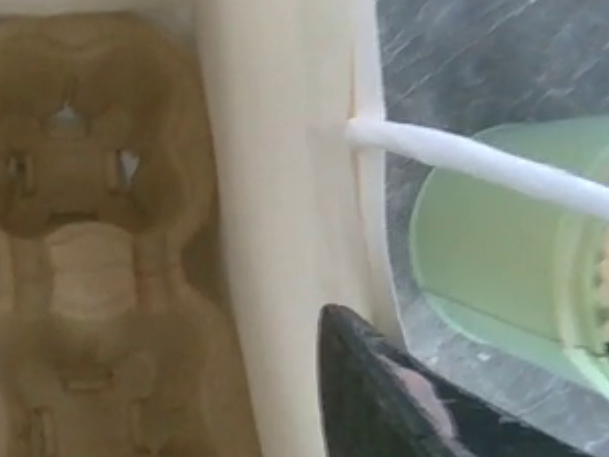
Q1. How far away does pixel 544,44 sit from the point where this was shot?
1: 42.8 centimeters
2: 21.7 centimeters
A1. 1

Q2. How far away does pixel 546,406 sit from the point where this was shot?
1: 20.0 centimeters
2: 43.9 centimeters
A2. 2

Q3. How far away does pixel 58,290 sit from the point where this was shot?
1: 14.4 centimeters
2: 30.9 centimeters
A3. 2

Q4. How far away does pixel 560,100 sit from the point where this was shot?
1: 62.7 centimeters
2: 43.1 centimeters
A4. 2

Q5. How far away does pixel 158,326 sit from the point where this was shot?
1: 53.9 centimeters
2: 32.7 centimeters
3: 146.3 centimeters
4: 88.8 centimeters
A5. 2

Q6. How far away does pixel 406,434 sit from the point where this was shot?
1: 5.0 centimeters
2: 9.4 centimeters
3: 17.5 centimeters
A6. 2

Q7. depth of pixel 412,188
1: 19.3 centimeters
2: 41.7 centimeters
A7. 2

